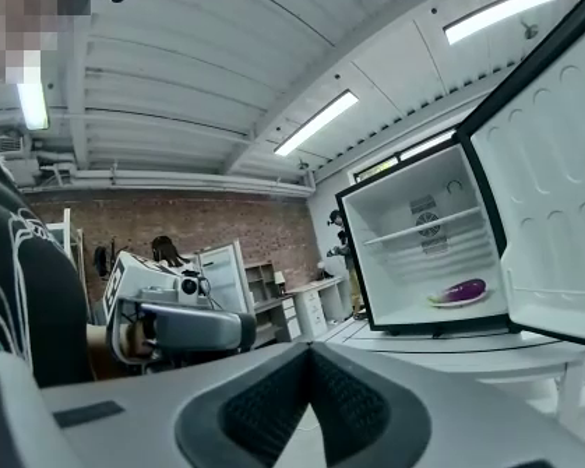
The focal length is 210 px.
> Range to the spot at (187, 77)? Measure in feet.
approx. 5.5ft
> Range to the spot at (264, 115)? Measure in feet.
approx. 8.1ft
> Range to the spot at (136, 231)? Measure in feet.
approx. 8.0ft
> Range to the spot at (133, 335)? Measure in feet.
approx. 0.5ft
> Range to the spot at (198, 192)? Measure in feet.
approx. 10.5ft
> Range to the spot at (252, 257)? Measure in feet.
approx. 11.4ft
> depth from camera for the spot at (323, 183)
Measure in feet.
approx. 14.5ft
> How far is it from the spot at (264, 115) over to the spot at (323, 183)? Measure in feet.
approx. 7.3ft
